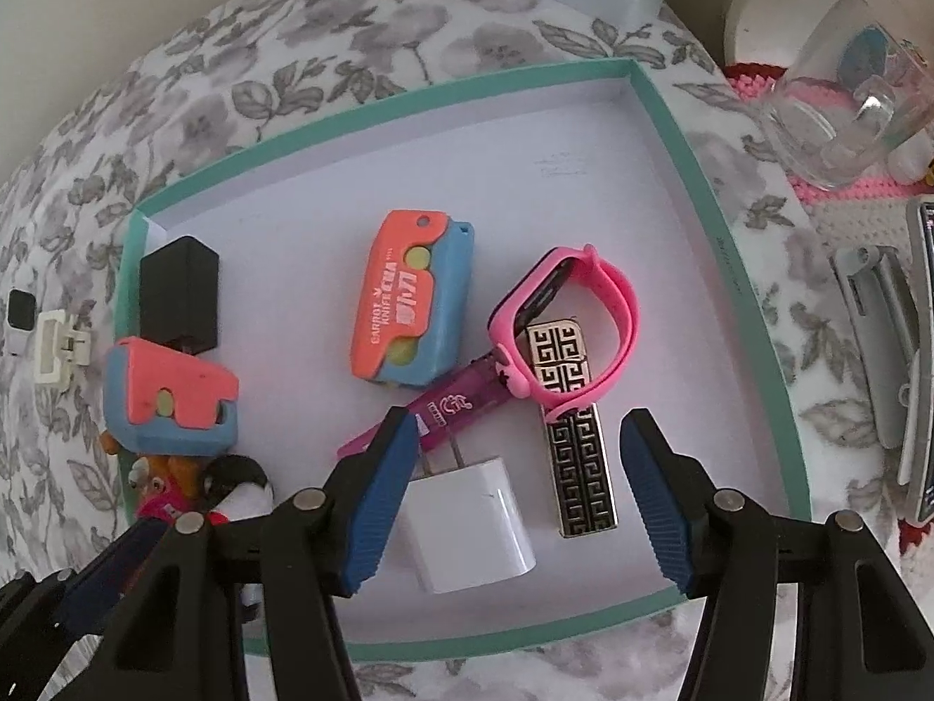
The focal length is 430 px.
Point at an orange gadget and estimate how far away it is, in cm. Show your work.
Pixel: (417, 273)
Opposite edges: (361, 289), (463, 305)
Size in the image = √((463 − 361)² + (305 − 289)²) = 103 px
Real size ≈ 4.1 cm
Depth = focal length × real size / size in the image = 430 × 4.1 / 103 = 17.1 cm
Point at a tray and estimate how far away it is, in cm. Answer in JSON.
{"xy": [565, 153], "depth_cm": 20.3}
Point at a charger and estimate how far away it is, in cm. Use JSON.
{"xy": [459, 518], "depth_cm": 13.0}
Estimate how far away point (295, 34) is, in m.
0.251
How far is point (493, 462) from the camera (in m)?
0.138
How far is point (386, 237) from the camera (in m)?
0.167
